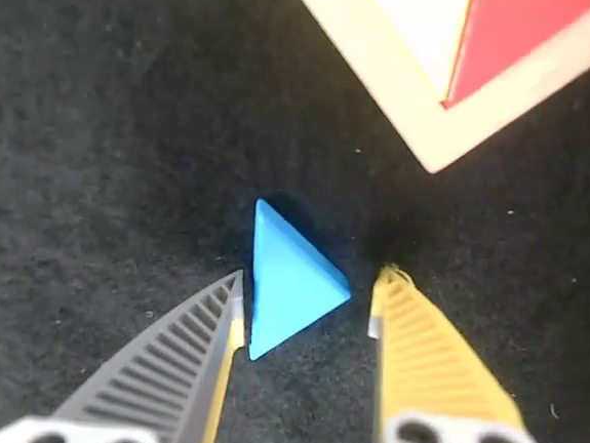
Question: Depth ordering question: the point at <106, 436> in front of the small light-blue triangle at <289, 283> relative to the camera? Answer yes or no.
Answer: Yes

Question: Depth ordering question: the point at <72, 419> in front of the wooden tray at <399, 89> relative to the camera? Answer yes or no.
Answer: Yes

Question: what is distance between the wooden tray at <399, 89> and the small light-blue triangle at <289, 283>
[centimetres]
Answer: About 5.0 centimetres.

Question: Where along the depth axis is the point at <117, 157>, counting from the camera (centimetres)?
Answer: Roughly 11.3 centimetres.

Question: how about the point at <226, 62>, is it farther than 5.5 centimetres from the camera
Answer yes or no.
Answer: Yes

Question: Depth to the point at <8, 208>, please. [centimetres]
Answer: Looks like 11.8 centimetres.

